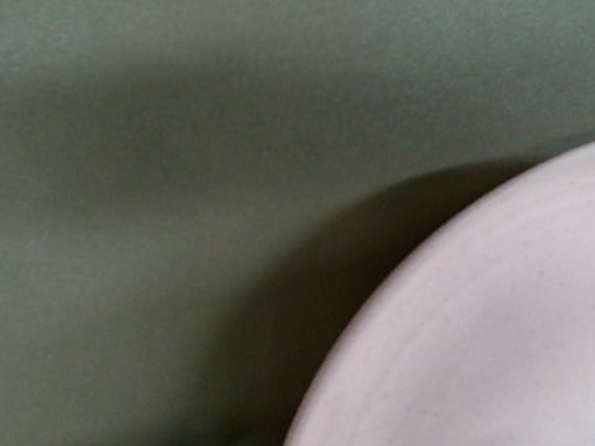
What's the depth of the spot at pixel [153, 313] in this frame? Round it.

0.15 m, roughly.

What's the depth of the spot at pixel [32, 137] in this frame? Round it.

0.14 m, roughly.

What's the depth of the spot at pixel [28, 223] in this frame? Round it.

0.14 m, roughly.

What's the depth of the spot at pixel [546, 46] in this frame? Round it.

0.17 m, roughly.

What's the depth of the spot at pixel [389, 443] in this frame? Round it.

0.16 m, roughly.

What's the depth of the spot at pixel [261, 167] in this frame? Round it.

0.15 m, roughly.

